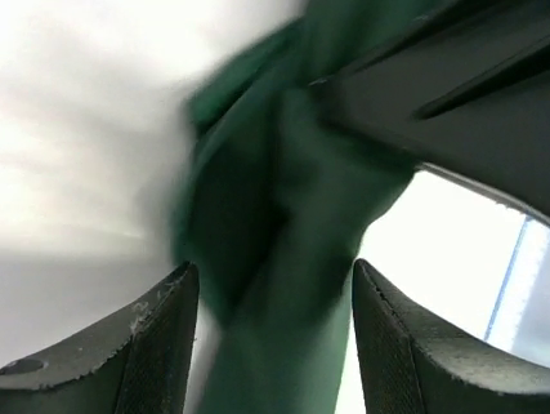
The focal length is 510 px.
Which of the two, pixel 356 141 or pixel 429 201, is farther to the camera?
pixel 429 201

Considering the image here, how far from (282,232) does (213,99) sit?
4.6 cm

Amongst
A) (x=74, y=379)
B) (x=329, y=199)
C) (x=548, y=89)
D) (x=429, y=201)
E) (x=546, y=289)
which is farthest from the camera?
(x=546, y=289)

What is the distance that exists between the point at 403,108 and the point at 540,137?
0.04 meters

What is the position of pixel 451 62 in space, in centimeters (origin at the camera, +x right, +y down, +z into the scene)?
(4.7, -3.9, 13.4)

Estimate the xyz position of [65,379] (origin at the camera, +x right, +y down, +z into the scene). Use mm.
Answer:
(-28, 23, 67)

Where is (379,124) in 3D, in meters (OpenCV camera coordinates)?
(0.030, -0.024, 0.145)

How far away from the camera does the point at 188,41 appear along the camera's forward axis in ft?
0.43

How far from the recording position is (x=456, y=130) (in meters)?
0.13

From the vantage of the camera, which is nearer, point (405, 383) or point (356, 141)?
point (405, 383)

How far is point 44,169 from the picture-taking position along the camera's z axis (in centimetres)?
11.4

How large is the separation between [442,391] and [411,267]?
20.1 centimetres

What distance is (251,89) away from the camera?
0.476 ft

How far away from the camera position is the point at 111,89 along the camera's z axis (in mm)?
120

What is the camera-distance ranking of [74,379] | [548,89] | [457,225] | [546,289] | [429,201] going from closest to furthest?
[74,379]
[548,89]
[429,201]
[457,225]
[546,289]

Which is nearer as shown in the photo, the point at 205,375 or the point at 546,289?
the point at 205,375

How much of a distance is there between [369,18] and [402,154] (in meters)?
0.05

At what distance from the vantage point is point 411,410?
8.0 cm

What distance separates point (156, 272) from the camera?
0.473 feet

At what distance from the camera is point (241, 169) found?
150 mm

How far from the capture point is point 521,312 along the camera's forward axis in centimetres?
41.0

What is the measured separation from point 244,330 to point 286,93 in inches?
2.95
